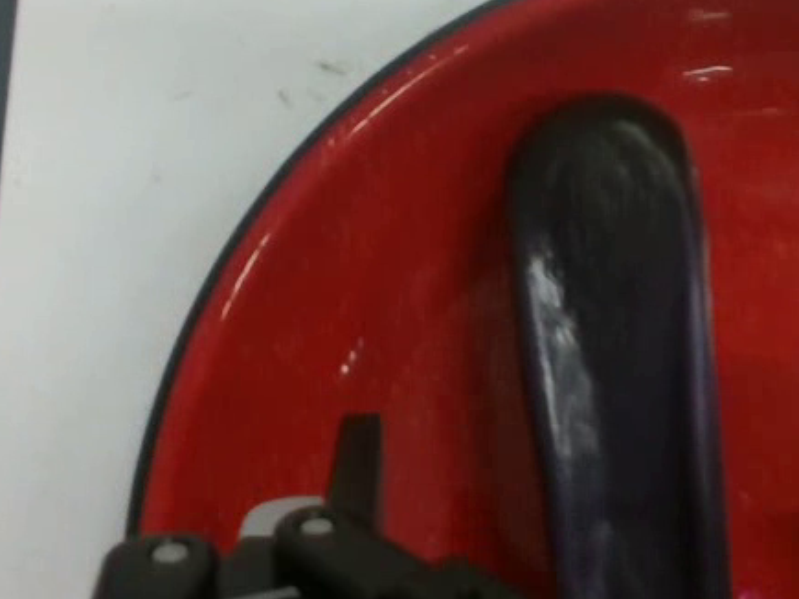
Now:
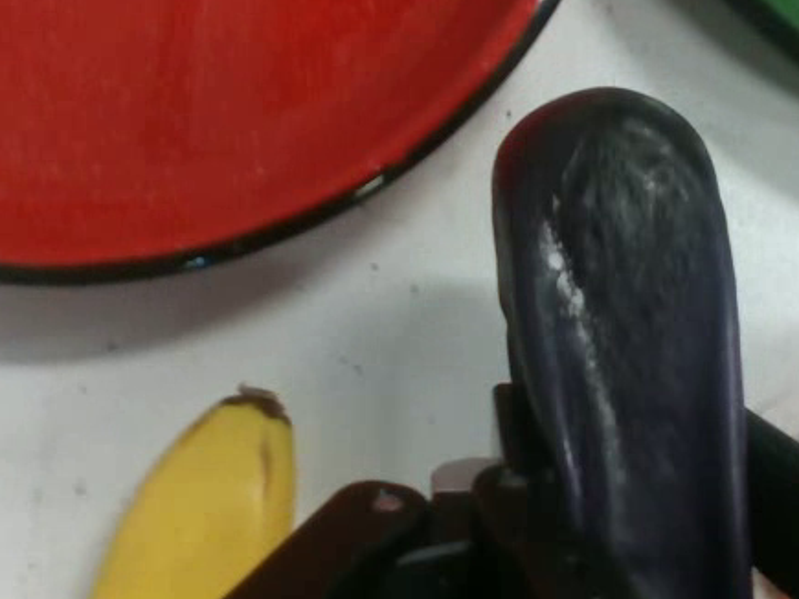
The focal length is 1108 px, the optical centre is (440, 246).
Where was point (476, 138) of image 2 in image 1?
out of view
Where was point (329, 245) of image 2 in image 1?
out of view
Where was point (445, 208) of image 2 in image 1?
out of view
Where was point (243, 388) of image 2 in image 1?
out of view
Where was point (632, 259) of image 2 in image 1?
moved
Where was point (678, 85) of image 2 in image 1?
out of view
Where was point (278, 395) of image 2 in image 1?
out of view
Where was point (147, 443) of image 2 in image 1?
out of view
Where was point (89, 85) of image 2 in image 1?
out of view
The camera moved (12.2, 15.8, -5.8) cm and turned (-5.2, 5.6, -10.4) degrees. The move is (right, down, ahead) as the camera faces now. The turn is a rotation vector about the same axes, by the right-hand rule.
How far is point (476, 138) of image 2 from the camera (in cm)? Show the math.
Match in image 1: out of view, so can't triangulate
Depth ~ 27.0 cm
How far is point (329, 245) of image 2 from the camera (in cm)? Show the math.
Match in image 1: out of view, so can't triangulate
Depth ~ 26.6 cm
